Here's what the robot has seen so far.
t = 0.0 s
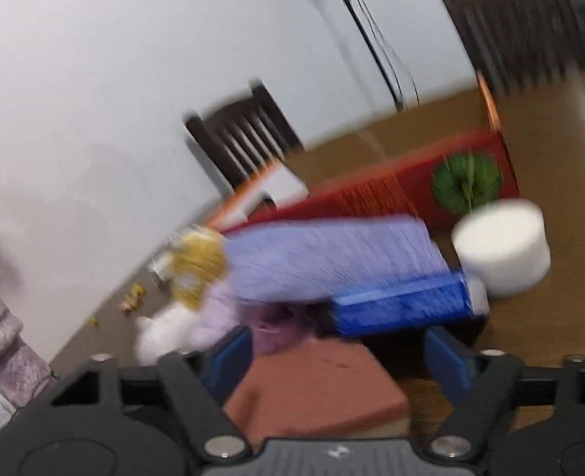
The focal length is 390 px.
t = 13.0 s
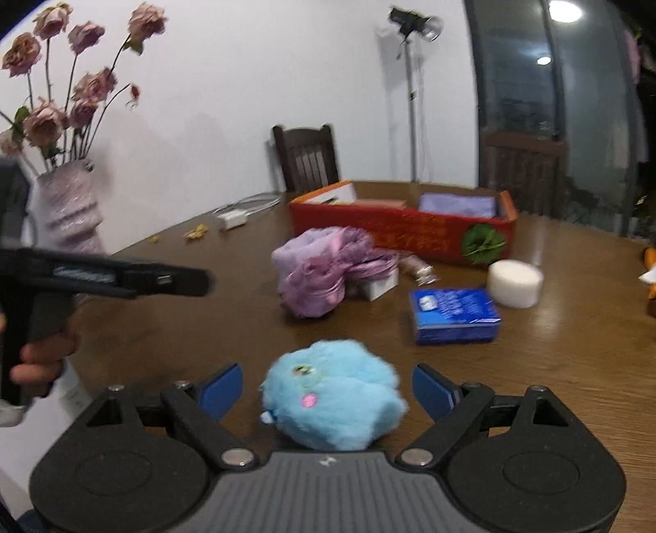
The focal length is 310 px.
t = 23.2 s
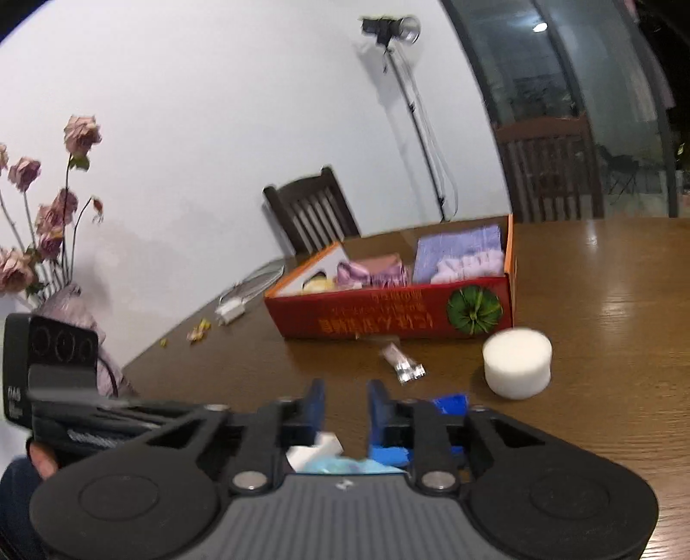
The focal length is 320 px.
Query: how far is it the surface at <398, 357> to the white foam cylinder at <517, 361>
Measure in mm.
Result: 121
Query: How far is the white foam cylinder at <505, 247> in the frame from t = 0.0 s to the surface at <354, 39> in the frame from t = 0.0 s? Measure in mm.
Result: 1879
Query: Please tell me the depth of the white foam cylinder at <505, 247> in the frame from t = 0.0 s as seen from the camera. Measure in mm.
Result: 202
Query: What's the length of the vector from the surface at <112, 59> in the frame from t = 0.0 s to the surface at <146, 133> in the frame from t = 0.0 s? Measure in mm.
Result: 230
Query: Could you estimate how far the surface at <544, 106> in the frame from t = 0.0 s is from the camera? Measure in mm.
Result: 426
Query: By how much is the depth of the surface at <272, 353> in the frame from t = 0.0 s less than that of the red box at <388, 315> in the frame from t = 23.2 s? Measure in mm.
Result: 133
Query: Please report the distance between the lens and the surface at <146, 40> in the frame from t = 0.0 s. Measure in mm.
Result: 938
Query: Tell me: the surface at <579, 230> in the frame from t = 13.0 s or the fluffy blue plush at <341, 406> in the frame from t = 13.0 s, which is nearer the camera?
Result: fluffy blue plush at <341, 406> in the frame from t = 13.0 s
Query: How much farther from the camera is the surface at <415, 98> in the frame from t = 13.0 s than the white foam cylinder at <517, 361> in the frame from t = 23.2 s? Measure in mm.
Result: 1324
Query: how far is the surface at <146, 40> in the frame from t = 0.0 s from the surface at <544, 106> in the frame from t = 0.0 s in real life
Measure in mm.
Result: 1002
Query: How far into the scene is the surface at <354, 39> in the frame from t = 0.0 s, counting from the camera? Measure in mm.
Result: 1766
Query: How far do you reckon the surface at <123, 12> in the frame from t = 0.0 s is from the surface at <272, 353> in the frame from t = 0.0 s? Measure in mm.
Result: 1079
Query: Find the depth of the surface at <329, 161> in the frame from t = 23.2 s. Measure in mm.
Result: 1278
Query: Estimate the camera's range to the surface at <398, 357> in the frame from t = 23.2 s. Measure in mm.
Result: 307
